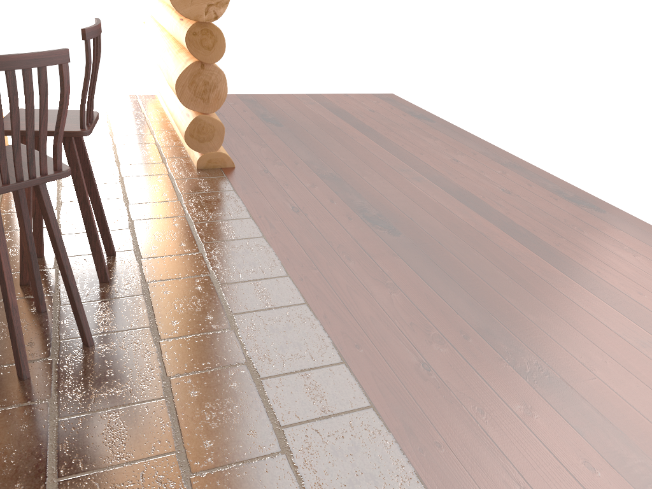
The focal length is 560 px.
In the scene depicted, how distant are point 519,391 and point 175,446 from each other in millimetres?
1524

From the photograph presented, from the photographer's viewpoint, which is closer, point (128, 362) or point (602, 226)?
point (128, 362)

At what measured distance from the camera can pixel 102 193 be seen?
414 centimetres

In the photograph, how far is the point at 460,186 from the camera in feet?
16.1

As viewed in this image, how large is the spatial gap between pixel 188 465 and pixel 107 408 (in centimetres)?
46

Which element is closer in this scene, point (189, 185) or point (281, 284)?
point (281, 284)

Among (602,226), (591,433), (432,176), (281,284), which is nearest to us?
(591,433)

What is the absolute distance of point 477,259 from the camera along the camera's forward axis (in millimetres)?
3710

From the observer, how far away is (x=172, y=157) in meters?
4.94

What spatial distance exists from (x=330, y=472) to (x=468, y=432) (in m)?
0.62

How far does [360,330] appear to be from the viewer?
2899mm

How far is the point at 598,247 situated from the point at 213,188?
9.46ft

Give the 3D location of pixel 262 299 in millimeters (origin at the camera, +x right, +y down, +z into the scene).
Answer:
(-345, 300, 3077)

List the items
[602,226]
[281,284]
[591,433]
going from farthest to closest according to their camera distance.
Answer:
[602,226] > [281,284] > [591,433]

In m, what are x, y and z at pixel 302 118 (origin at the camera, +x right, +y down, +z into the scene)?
(-0.27, -1.43, 6.44)

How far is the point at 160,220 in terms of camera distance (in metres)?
3.83

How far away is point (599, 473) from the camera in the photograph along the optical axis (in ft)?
7.20

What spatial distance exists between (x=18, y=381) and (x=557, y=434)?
2272 mm

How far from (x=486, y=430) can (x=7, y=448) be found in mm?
1855

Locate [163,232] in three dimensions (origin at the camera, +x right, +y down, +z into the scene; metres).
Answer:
(-1.06, -0.08, 3.68)

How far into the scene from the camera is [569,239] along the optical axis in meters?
4.11

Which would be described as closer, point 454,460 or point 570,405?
point 454,460

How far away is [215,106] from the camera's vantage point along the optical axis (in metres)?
4.57
